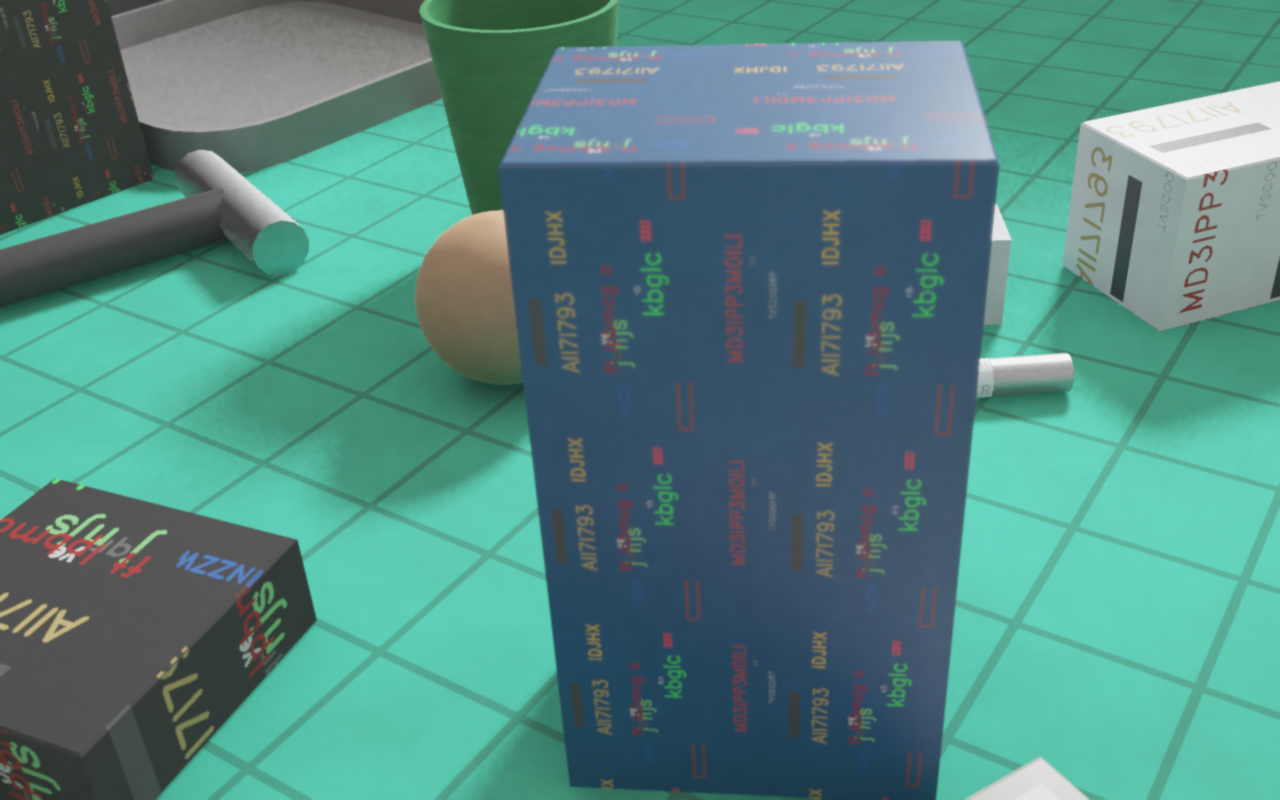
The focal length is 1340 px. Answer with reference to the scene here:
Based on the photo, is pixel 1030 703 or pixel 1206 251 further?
pixel 1206 251

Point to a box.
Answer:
[752,404]

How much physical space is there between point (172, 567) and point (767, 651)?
7.06 inches

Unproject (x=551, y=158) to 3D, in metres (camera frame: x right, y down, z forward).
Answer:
(-0.017, -0.047, 0.260)

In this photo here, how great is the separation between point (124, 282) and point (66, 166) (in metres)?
0.11

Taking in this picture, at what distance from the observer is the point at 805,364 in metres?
0.28

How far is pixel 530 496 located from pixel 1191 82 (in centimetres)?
51.0

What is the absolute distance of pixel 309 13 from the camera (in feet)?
3.15

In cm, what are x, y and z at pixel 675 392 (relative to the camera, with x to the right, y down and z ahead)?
(0.7, -0.2, 28.3)

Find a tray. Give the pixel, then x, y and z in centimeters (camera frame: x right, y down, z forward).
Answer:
[270,74], at (-23.4, -20.6, 85.1)

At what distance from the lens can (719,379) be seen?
28.0 centimetres

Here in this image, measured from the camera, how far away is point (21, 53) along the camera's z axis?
25.52 inches

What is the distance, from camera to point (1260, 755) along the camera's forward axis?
35.2cm

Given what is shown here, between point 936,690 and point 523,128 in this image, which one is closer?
point 523,128

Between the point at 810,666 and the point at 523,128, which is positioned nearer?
the point at 523,128

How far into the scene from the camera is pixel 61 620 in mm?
371

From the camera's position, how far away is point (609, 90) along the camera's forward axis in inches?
11.45

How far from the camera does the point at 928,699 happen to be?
32.4 cm

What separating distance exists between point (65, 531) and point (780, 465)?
0.772 ft
